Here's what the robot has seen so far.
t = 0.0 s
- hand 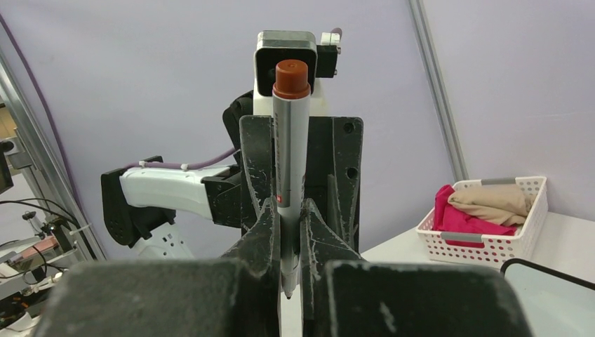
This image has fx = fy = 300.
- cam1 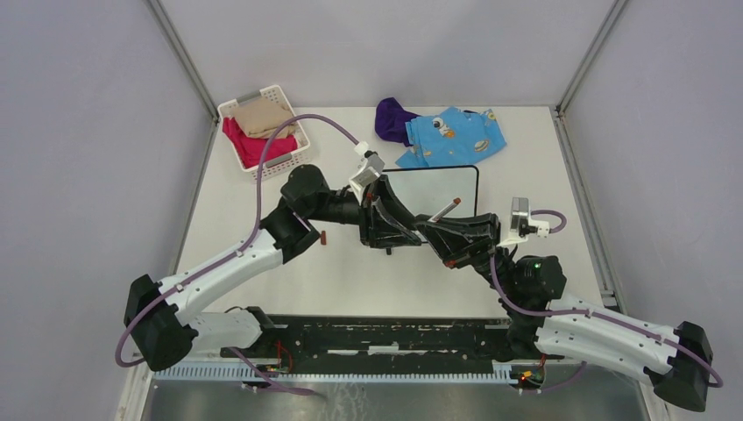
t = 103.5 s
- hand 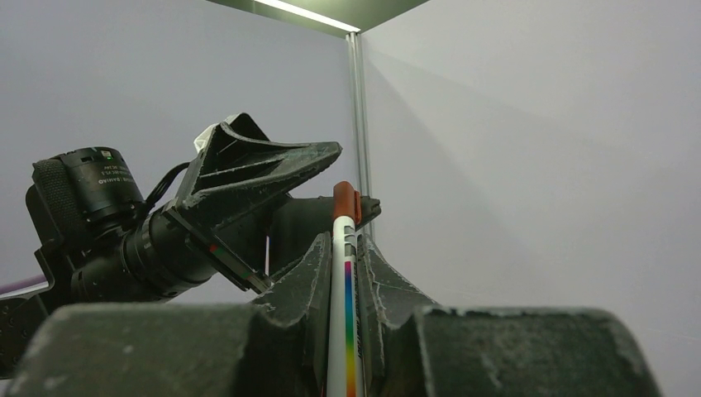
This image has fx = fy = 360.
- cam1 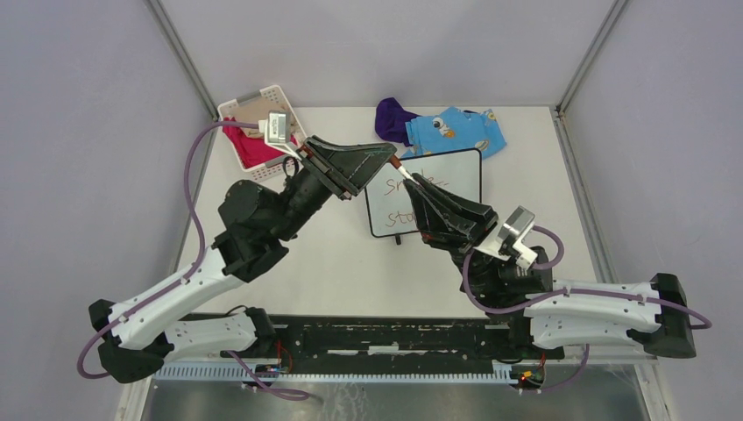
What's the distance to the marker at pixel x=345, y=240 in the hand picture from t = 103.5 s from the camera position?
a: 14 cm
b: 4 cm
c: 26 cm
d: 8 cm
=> a: 14 cm
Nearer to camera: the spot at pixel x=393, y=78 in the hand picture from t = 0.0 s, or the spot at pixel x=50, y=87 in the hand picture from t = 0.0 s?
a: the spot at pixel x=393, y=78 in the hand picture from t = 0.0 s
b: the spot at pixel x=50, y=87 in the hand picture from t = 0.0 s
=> b: the spot at pixel x=50, y=87 in the hand picture from t = 0.0 s
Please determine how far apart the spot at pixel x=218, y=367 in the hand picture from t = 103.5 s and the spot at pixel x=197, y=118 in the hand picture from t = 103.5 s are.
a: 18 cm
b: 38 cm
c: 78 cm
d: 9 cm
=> c: 78 cm
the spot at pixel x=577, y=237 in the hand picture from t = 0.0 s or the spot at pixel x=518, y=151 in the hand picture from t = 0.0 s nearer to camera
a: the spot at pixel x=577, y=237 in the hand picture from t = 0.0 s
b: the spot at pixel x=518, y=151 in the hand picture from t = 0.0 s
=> a: the spot at pixel x=577, y=237 in the hand picture from t = 0.0 s
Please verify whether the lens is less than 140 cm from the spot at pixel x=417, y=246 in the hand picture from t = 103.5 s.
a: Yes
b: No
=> a: Yes
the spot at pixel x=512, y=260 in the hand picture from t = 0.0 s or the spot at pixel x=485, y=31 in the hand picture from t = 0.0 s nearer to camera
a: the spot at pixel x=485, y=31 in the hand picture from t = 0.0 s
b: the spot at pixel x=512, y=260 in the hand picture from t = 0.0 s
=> b: the spot at pixel x=512, y=260 in the hand picture from t = 0.0 s
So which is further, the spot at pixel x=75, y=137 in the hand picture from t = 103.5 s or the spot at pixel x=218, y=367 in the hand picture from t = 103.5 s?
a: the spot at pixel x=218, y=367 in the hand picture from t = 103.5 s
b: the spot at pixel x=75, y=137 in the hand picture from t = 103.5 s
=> b: the spot at pixel x=75, y=137 in the hand picture from t = 103.5 s
